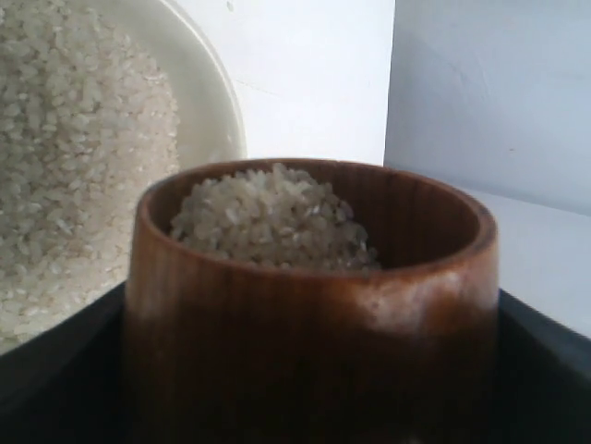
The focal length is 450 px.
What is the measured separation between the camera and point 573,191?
483 mm

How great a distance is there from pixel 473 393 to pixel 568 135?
48.3 centimetres

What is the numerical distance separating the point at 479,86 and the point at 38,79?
1.543 feet

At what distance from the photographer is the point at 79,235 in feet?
0.489

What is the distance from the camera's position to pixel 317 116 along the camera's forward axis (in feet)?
1.012

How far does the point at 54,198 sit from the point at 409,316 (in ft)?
0.385

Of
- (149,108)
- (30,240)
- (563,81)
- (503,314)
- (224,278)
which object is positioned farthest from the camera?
(563,81)

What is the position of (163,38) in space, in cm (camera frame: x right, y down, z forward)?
(-4.5, -5.7, 15.7)

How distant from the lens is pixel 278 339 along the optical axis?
0.213 feet

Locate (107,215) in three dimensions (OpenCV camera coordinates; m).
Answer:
(-0.064, 0.004, 0.157)

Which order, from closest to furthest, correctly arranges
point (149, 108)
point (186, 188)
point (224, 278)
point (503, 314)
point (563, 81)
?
1. point (224, 278)
2. point (503, 314)
3. point (186, 188)
4. point (149, 108)
5. point (563, 81)

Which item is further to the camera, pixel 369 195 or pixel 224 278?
pixel 369 195

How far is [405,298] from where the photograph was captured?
6.6 centimetres

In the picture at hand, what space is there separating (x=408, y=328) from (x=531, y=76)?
0.499 metres

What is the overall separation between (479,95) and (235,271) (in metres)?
0.504

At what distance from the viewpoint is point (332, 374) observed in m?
0.066

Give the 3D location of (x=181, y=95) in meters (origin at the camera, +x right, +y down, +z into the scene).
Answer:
(-0.043, -0.041, 0.175)

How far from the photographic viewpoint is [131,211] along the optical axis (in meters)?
0.165

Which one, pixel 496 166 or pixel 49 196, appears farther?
pixel 496 166

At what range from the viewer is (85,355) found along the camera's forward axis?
0.077m

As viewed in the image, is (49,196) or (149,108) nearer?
(49,196)

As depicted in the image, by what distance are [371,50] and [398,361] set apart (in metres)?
0.322

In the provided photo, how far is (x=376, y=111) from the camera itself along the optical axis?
37.1 centimetres
